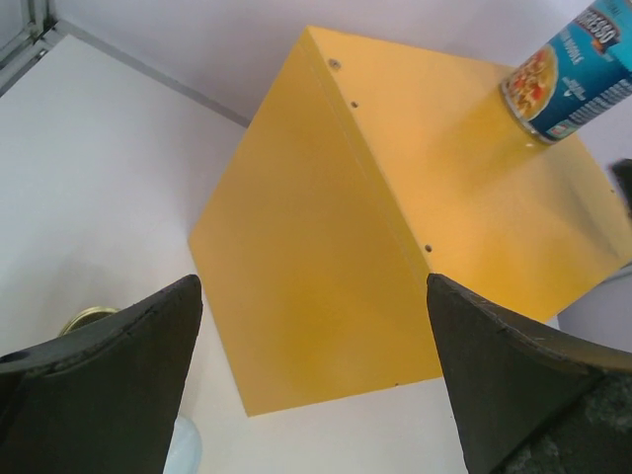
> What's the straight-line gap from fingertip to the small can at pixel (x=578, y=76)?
That's about 32.1 centimeters.
